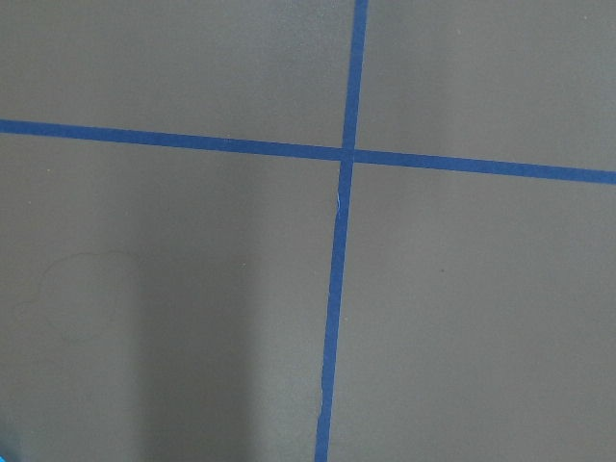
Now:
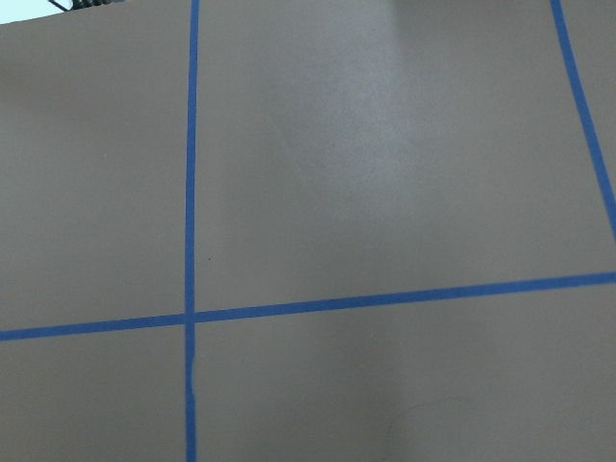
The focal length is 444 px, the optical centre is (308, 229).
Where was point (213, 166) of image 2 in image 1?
out of view
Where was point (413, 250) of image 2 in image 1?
[124, 98]
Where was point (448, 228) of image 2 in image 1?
[170, 82]
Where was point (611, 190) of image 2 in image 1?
[359, 84]
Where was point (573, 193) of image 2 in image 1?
[318, 78]
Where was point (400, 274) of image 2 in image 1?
[102, 122]
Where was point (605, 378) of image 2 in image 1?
[277, 275]
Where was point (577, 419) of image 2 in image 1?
[237, 306]
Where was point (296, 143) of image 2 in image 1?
out of view
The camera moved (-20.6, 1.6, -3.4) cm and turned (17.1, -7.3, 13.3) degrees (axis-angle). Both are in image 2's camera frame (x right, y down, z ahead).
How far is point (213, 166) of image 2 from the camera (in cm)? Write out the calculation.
Same point in image 1: out of view, so can't triangulate
Estimated depth ≈ 46.6 cm
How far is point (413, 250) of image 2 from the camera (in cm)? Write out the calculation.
Same point in image 1: (124, 98)
Lens distortion: small
With the camera's turn undone = (124, 98) rotated by (-17.1, 7.3, -13.3) degrees = (183, 272)
Shift in x = 183 - 413 = -230 px
Pixels from centre = 183 - 308 = -125 px
Depth = (focal length * move right - pixels from centre * move ahead) / shift = (444 * (-20.6) - (-125) * (-3.4)) / (-230) = (-9146.4 - 425) / (-230) = -9571.4 / (-230) = 41.6 cm
